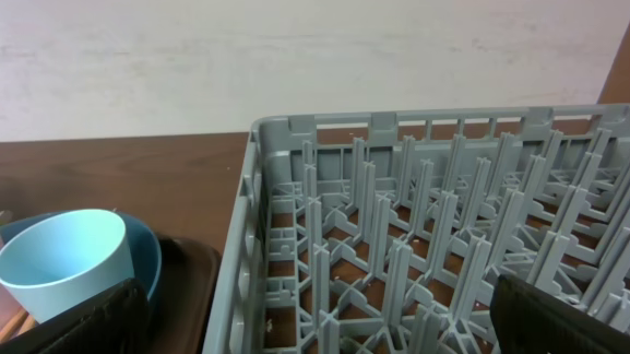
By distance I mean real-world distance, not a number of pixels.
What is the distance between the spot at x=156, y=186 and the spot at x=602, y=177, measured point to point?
About 56.6 centimetres, straight-line.
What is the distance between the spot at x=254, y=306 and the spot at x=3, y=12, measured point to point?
About 57.9 centimetres, straight-line.
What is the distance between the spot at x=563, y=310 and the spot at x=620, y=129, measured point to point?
About 49.0 centimetres, straight-line.
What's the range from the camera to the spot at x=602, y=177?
Its depth is about 43.5 centimetres.
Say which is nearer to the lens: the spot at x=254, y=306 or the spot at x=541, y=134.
It looks like the spot at x=254, y=306 is nearer.
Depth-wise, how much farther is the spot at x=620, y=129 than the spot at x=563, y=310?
Around 35.9 centimetres deeper.
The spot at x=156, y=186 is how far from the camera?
It's 46.9 centimetres away.
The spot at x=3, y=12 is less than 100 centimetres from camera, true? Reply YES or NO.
YES.
